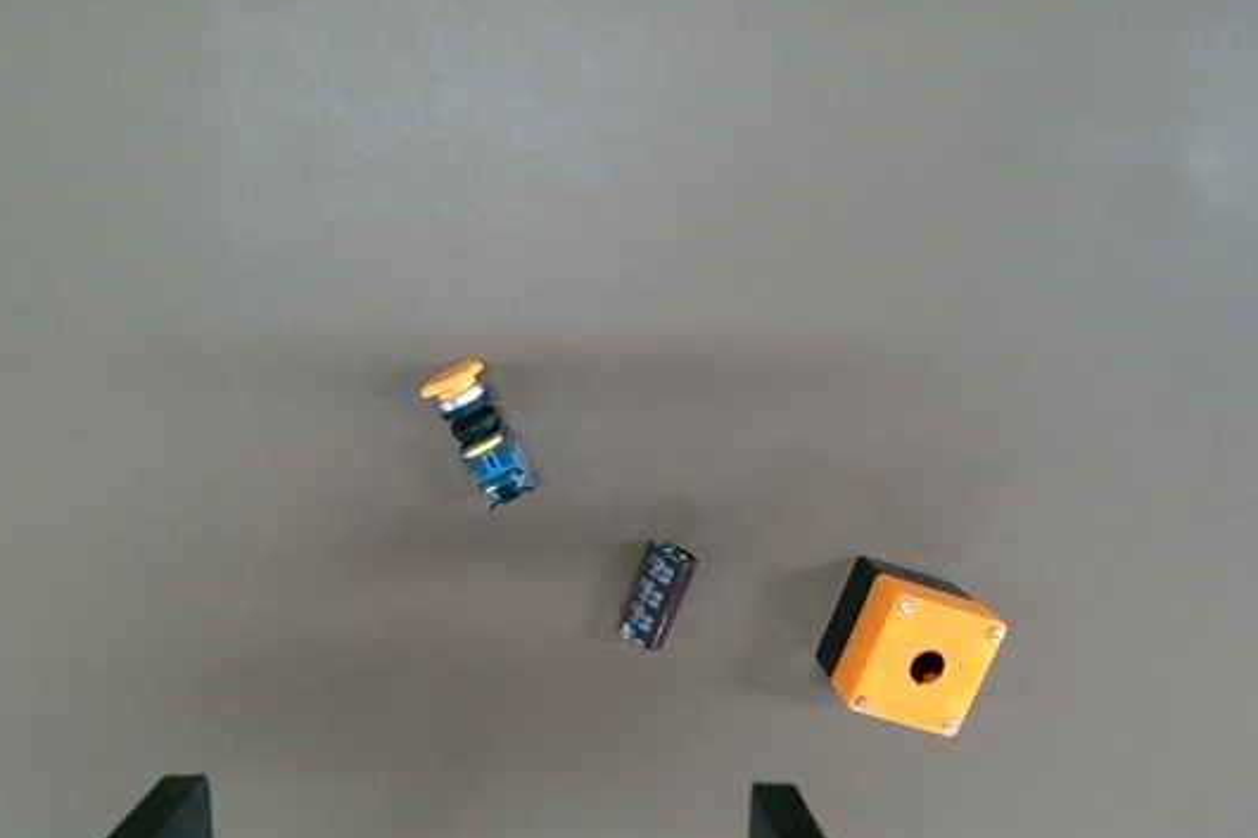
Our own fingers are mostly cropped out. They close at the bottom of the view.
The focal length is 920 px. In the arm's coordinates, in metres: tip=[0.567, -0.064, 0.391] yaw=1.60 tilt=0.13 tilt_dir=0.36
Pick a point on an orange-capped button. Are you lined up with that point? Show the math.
Orange-capped button: at (483, 437)
Spot straight below the gripper: (495, 423)
Gap right in the picture ≈ -0.006 m
Gap up in the picture ≈ -0.008 m
Picture right, in the arm's axes = (cos(yaw), sin(yaw)) = (cos(1.60), sin(1.60)) = (-0.029, 1.000)
Picture up, in the arm's axes = (-sin(yaw), cos(yaw)) = (-1.000, -0.029)
Move = gap right * picture right + gap up * picture up = -0.006 * (-0.029, 1.000) + (-0.008) * (-1.000, -0.029) = (0.008, -0.006) m
Goal = tip + move = (0.567, -0.064) + (0.008, -0.006) = (0.575, -0.070) m
Distance to move = sqrt(0.008^2 + (-0.006)^2) = 0.010 m
Lined up (within 0.02 m)? 0.010 < 0.02, so yes
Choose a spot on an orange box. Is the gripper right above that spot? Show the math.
Orange box: at (912, 646)
Spot straight below the gripper: (495, 423)
Gap right in the picture ≈ 0.237 m
Gap up in the picture ≈ -0.130 m
Picture right, in the arm's axes = (cos(yaw), sin(yaw)) = (cos(1.60), sin(1.60)) = (-0.029, 1.000)
Picture up, in the arm's axes = (-sin(yaw), cos(yaw)) = (-1.000, -0.029)
Move = gap right * picture right + gap up * picture up = 0.237 * (-0.029, 1.000) + (-0.130) * (-1.000, -0.029) = (0.123, 0.241) m
Goal = tip + move = (0.567, -0.064) + (0.123, 0.241) = (0.690, 0.177) m
Distance to move = sqrt(0.123^2 + 0.241^2) = 0.271 m
Lined up (within 0.02 m)? 0.271 >= 0.02, so no
